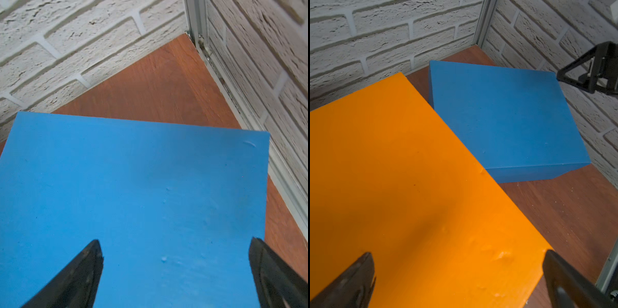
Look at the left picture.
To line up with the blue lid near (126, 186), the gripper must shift left.
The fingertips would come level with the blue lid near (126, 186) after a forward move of 3.3 inches.
